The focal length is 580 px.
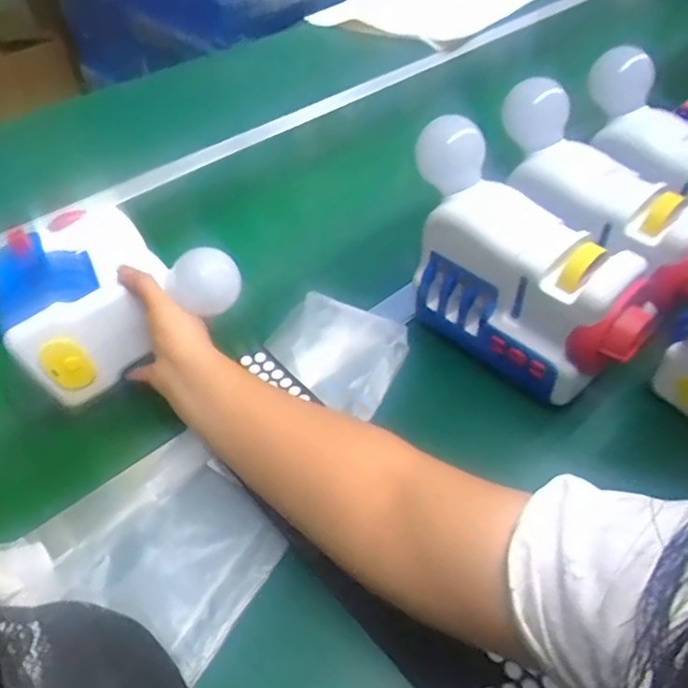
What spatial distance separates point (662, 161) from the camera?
591 mm

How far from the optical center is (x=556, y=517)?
0.277 meters

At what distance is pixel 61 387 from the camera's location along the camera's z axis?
0.494 m

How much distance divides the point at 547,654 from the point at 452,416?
1.051ft

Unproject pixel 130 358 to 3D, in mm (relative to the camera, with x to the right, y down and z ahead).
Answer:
(-190, 13, 513)

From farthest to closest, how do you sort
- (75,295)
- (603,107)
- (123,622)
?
(603,107) > (75,295) > (123,622)

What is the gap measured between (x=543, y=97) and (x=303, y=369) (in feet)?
1.118

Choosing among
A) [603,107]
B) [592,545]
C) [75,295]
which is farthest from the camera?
[603,107]

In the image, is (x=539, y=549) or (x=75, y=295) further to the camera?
(x=75, y=295)

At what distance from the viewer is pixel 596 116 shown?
2.082 feet

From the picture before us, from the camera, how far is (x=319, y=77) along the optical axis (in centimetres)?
124.5

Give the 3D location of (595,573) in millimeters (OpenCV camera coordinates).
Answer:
(109, 99, 250)

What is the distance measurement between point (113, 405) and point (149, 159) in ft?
3.132

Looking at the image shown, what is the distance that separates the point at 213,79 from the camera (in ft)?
4.180

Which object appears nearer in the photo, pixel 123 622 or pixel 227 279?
pixel 123 622

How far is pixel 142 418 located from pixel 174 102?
99.0 centimetres

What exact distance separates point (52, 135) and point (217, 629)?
1255 millimetres

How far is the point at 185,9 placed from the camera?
1351 millimetres

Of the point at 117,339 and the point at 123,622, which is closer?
the point at 123,622

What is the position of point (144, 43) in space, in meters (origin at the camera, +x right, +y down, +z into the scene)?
(-0.571, -0.863, 1.658)

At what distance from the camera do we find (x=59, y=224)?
1.947ft

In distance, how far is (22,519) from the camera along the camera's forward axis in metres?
0.890

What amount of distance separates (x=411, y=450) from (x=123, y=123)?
1.230m
